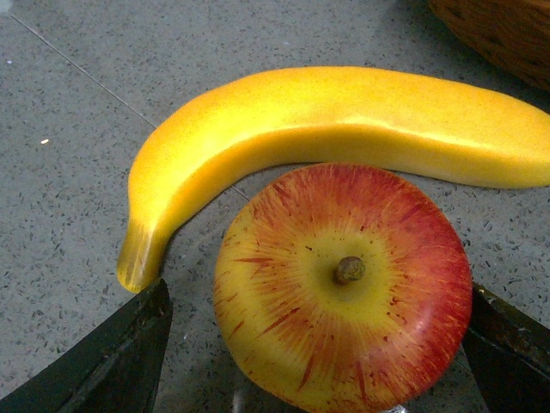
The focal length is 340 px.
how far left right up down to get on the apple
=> 0.3 in right, then 0.6 in up
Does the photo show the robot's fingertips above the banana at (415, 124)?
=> No
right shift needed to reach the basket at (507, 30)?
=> Yes
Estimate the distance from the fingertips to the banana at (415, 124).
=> 3.0 in
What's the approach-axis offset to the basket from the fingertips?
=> 3.4 in
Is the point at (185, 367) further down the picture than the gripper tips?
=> Yes
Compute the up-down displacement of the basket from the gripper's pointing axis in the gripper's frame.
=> 2.5 in up
